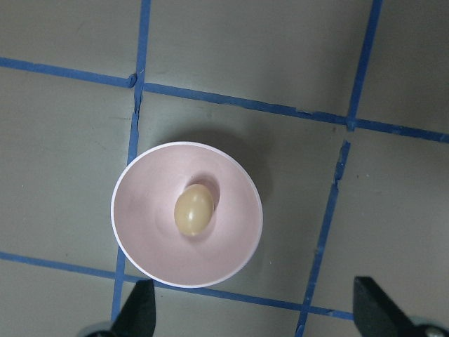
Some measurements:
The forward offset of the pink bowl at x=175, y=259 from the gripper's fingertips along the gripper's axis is 19.3 cm.
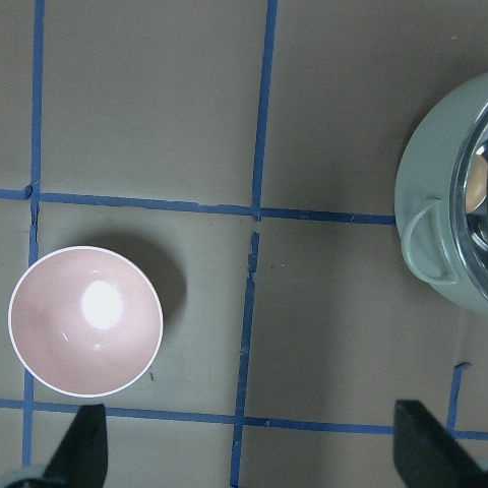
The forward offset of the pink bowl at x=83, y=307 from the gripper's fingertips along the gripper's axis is 34.9 cm.
